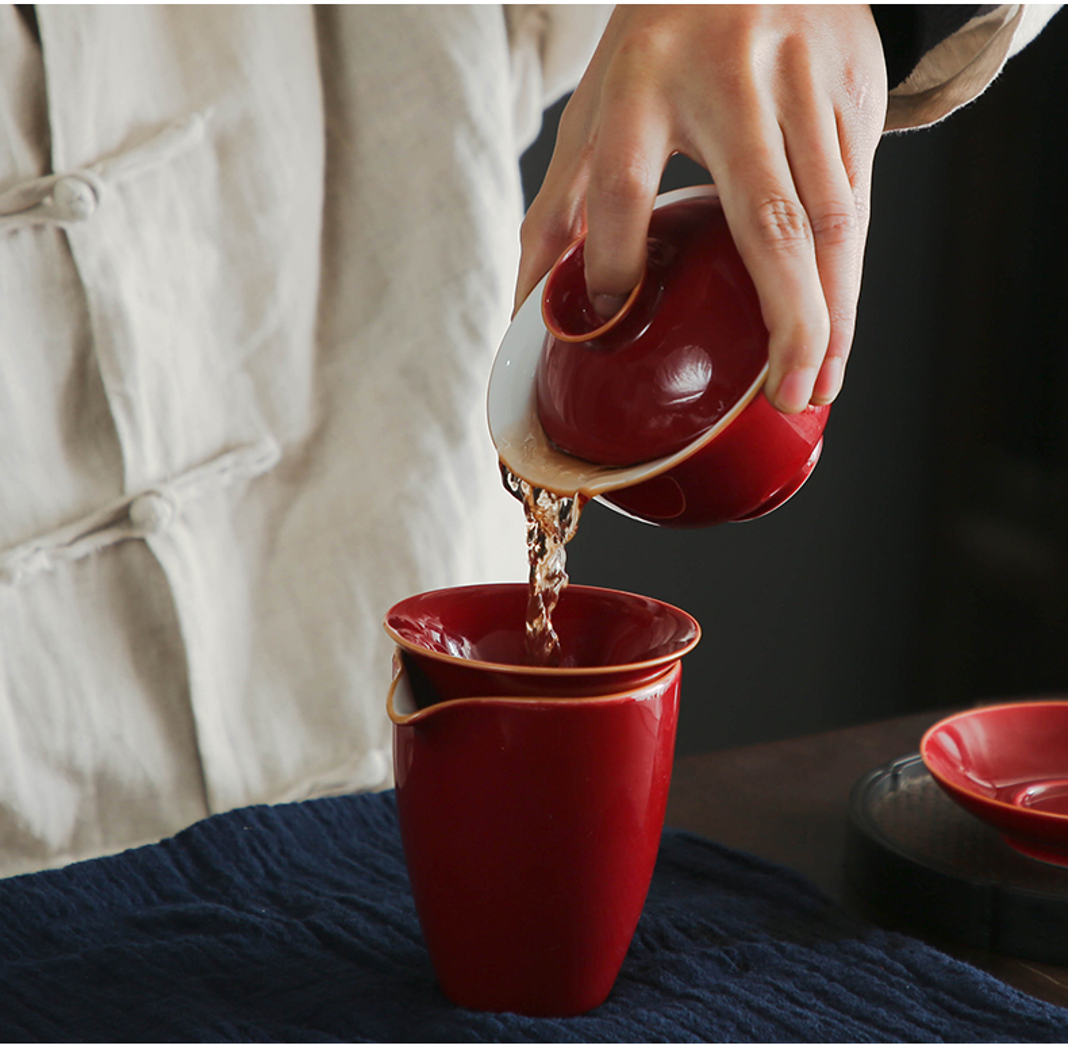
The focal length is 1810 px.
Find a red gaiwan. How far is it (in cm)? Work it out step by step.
Pixel: (653, 384)
Opposite edges: (529, 300), (802, 484)
Apparent span = √((802 - 529)² + (484 - 300)²) = 329 px
Actual span ≈ 9.2 cm
Depth = focal length × actual span / apparent span = 1810 × 9.2 / 329 = 50.6 cm
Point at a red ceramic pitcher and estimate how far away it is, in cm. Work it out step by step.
Pixel: (531, 786)
Opposite edges: (523, 587), (523, 1013)
Apparent span = 1013 - 587 = 426 px
Actual span ≈ 11.9 cm
Depth = focal length × actual span / apparent span = 1810 × 11.9 / 426 = 50.6 cm
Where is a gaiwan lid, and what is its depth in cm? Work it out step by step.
Pixel: (652, 345)
Opposite edges: (568, 453), (733, 239)
Apparent span = √((733 - 568)² + (453 - 239)²) = 270 px
Actual span ≈ 7.5 cm
Depth = focal length × actual span / apparent span = 1810 × 7.5 / 270 = 50.3 cm
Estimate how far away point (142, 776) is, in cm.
67.3
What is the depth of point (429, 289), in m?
0.711
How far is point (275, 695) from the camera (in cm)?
70.8
